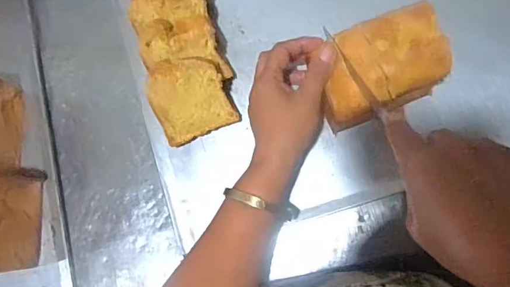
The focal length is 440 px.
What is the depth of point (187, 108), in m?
0.43
